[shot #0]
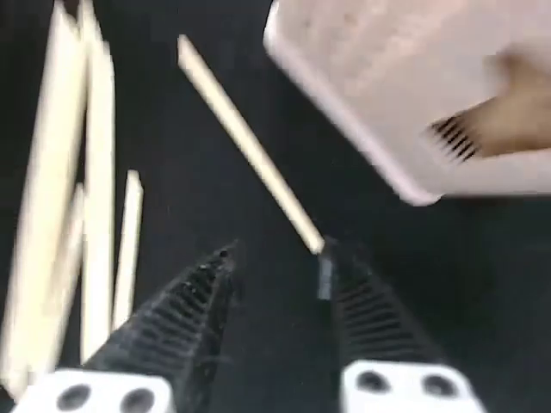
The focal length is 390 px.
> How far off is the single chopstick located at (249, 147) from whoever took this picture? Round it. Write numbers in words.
Twenty-one centimetres.
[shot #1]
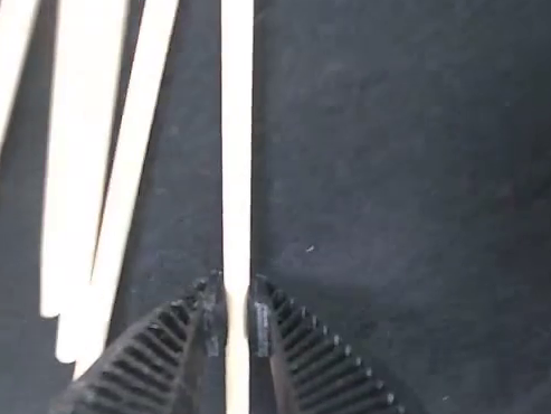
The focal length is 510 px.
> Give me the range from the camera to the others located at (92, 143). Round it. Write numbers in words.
Eleven centimetres.
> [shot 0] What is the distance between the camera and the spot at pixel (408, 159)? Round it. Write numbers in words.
Twenty-one centimetres.
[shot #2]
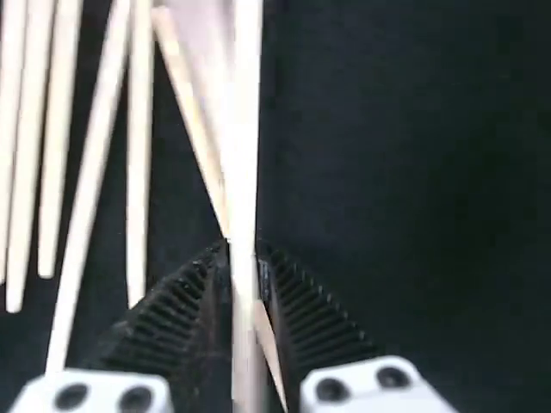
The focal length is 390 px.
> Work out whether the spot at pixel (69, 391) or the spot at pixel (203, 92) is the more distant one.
The spot at pixel (203, 92).
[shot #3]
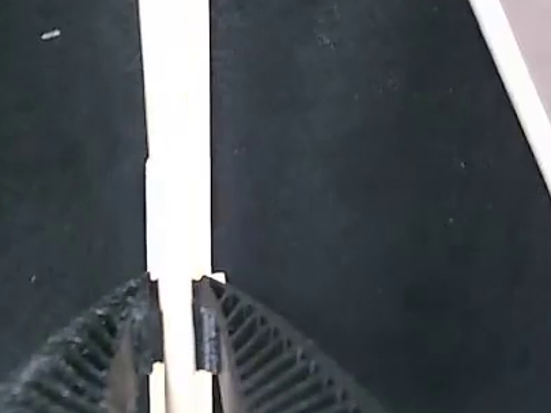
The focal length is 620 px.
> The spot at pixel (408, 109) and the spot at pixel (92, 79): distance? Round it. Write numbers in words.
Nine centimetres.
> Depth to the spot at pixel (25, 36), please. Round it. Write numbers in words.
Fifteen centimetres.
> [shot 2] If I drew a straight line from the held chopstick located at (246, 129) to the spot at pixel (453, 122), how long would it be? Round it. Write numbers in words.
Seven centimetres.
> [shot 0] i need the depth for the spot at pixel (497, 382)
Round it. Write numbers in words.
Twenty-three centimetres.
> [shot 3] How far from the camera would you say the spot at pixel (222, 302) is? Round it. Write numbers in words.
Twelve centimetres.
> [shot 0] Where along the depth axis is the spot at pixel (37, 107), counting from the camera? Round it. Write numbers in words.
Nineteen centimetres.
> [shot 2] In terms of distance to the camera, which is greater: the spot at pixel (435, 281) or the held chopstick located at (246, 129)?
The spot at pixel (435, 281).
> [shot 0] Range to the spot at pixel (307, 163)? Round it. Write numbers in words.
Twenty-one centimetres.
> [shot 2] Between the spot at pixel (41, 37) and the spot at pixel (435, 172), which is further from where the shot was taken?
The spot at pixel (435, 172).
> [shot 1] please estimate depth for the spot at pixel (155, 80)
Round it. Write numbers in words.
Eleven centimetres.
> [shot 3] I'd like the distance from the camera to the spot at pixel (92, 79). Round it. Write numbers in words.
Fifteen centimetres.
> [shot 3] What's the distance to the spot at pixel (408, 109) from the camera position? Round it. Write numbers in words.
Eighteen centimetres.
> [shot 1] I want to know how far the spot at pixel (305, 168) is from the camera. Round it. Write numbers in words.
Twelve centimetres.
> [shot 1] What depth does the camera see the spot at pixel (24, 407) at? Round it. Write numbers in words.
Fourteen centimetres.
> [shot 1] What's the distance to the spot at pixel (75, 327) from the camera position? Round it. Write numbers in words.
Thirteen centimetres.
